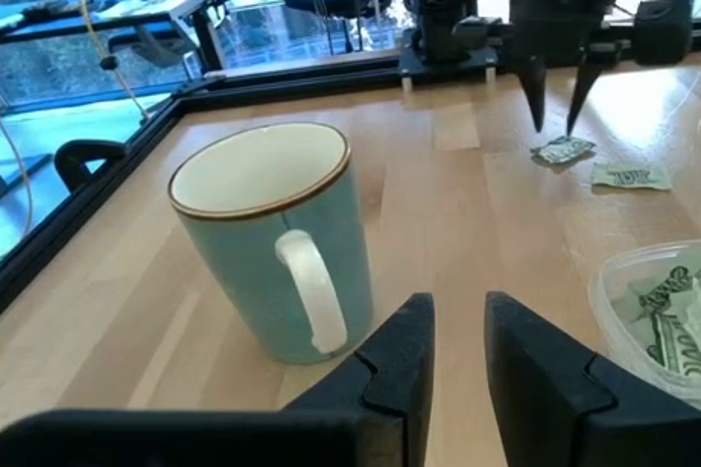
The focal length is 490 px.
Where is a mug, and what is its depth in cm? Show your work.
Position in the image: (262, 189)
Opposite edges: (252, 130), (291, 362)
Apparent size = √((291 − 252)² + (362 − 130)²) = 235 px
Actual size ≈ 13.8 cm
Distance = focal length × actual size ÷ apparent size = 490 × 13.8 ÷ 235 = 28.8 cm
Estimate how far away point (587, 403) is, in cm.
6.1
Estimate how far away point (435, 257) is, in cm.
36.1
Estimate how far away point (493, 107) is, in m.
0.56
